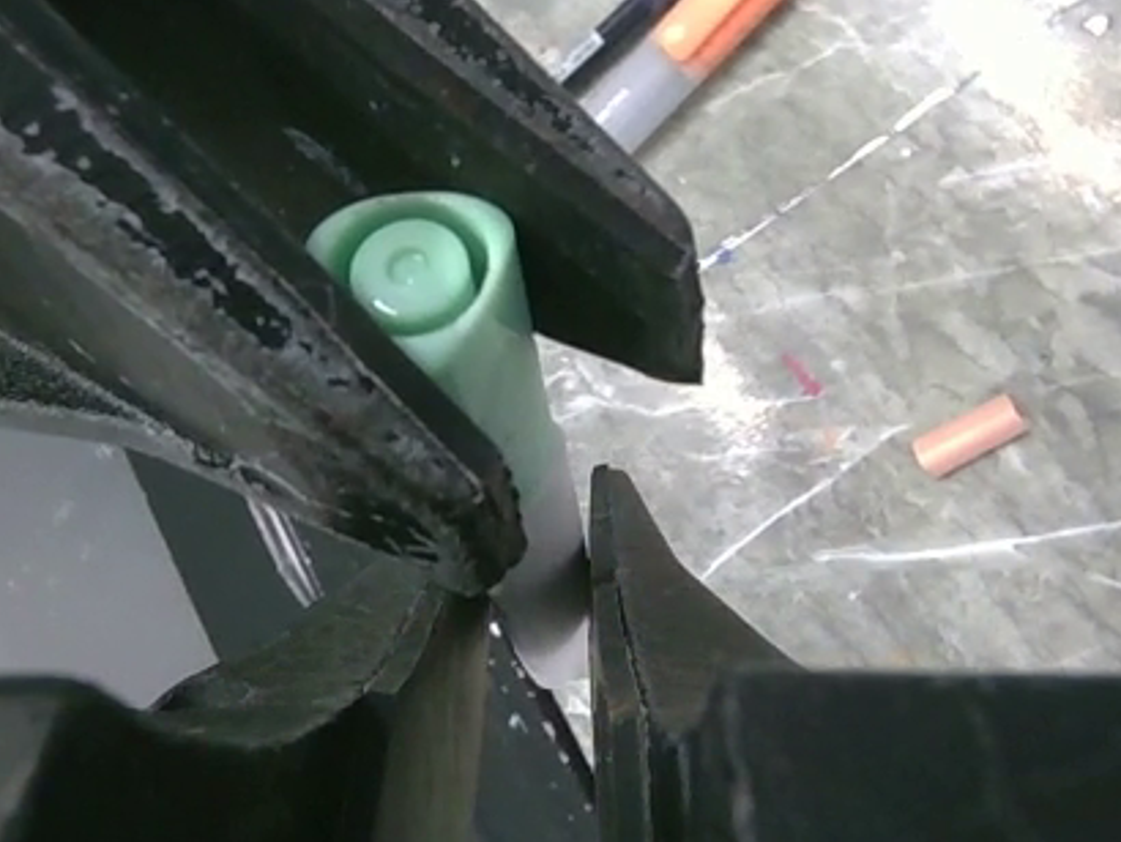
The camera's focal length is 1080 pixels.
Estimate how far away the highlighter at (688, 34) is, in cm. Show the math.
Actual size ≈ 2.2 cm
Opposite edges: (667, 14), (718, 64)
Size in the image = √((718 − 667)² + (64 − 14)²) = 71 px
Depth = focal length × actual size ÷ size in the image = 1080 × 2.2 ÷ 71 = 33.5 cm
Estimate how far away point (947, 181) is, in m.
0.318
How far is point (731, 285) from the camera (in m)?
0.344
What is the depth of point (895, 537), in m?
0.320
